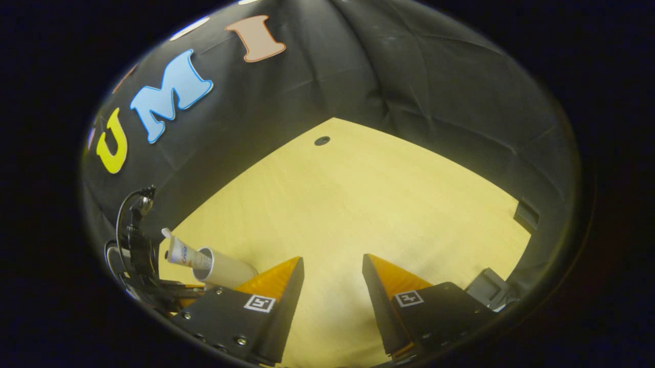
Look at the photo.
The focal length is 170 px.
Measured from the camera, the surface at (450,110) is thirty-one centimetres away.
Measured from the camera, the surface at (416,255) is twenty-one centimetres away.
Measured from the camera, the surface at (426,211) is twenty-four centimetres away.
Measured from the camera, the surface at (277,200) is forty centimetres away.
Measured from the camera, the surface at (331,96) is fifty-two centimetres away.
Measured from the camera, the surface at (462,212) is twenty-one centimetres away.
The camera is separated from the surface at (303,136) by fifty-eight centimetres.
